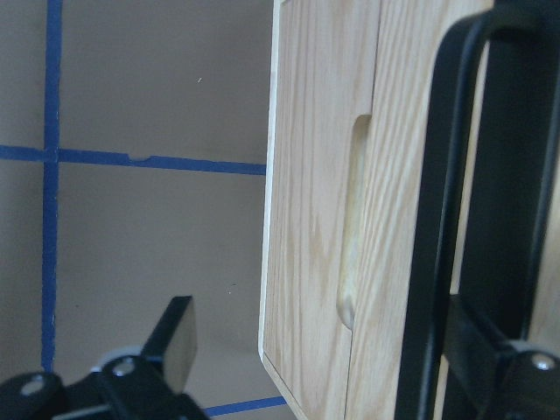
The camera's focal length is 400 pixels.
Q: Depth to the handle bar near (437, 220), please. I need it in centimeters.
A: 12.8 cm
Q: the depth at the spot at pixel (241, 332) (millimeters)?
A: 390 mm
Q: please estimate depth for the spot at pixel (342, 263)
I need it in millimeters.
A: 240 mm
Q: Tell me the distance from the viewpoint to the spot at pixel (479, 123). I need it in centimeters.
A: 13.9 cm
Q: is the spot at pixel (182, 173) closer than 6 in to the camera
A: no
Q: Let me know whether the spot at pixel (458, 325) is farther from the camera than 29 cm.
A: no
